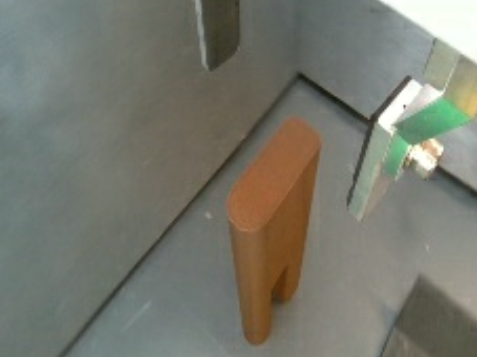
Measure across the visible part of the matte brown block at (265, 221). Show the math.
Physical span ≈ 14.5 cm
Edge pixels: (247, 338), (281, 126)
Apparent span = √((281 − 247)² + (338 − 126)²) = 215 px
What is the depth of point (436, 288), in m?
0.264
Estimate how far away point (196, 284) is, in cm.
30.5
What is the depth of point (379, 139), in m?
0.110
